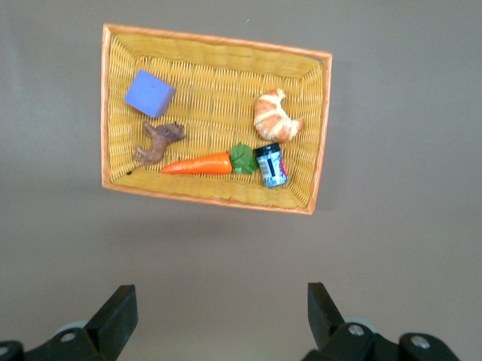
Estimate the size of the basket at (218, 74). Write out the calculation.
Physical size ~ 38.8 cm
Edge pixels: (101, 107), (325, 133)
Size in pixels = sqrt((325 - 101)**2 + (133 - 107)**2) = 226 px
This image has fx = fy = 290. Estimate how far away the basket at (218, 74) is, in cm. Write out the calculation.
Distance from the camera = focal length * physical size / size in pixels = 290 * 38.8 / 226 = 49.8 cm
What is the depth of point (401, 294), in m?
0.612
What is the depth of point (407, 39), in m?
0.538
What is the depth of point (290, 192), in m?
0.564
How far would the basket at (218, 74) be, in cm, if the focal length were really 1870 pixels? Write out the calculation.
Distance from the camera = focal length * physical size / size in pixels = 1870 * 38.8 / 226 = 321.0 cm
